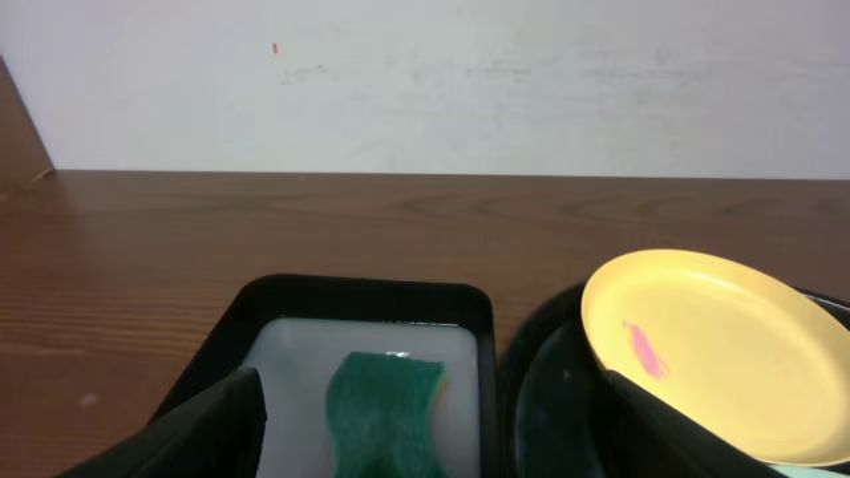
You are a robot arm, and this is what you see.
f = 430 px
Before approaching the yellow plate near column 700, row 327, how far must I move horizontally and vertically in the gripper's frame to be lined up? right: 21.1 centimetres and down: 13.5 centimetres
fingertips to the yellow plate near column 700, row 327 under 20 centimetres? no
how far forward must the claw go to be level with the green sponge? 12.2 centimetres
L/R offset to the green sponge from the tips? left: 2.5 centimetres
